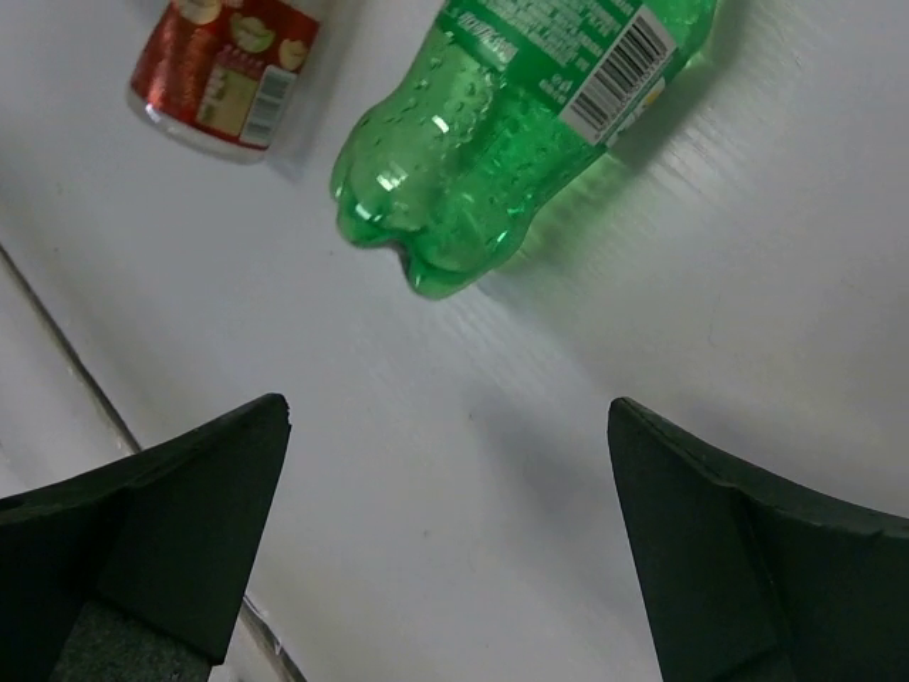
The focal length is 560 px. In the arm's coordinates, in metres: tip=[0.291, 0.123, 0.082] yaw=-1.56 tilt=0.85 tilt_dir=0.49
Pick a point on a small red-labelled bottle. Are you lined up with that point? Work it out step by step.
Small red-labelled bottle: pixel (219, 64)
Spot straight below the gripper: (535, 367)
Error right in the image ≈ -0.103 m
Error up in the image ≈ 0.108 m
Image right, in the arm's axes = (cos(yaw), sin(yaw)) = (cos(-1.56), sin(-1.56)) = (0.011, -1.000)
Image up, in the arm's axes = (-sin(yaw), cos(yaw)) = (1.000, 0.011)
Move = error right * image right + error up * image up = -0.103 * (0.011, -1.000) + 0.108 * (1.000, 0.011) = (0.107, 0.104) m
Goal = tip + move = (0.291, 0.123) + (0.107, 0.104) = (0.398, 0.227) m
Length of the move = sqrt(0.107^2 + 0.104^2) = 0.149 m
Lined up (within 0.02 m)? 0.149 >= 0.02, so no
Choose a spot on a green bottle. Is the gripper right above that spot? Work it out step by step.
Green bottle: pixel (519, 91)
Spot straight below the gripper: (535, 367)
Error right in the image ≈ 0.017 m, after correcting for the viewing angle (in raw pixels, the point is left of the landing spot)
Error up in the image ≈ 0.081 m
Image right, in the arm's axes = (cos(yaw), sin(yaw)) = (cos(-1.56), sin(-1.56)) = (0.011, -1.000)
Image up, in the arm's axes = (-sin(yaw), cos(yaw)) = (1.000, 0.011)
Move = error right * image right + error up * image up = 0.017 * (0.011, -1.000) + 0.081 * (1.000, 0.011) = (0.081, -0.016) m
Goal = tip + move = (0.291, 0.123) + (0.081, -0.016) = (0.372, 0.107) m
Length of the move = sqrt(0.081^2 + (-0.016)^2) = 0.083 m
Lined up (within 0.02 m)? 0.083 >= 0.02, so no
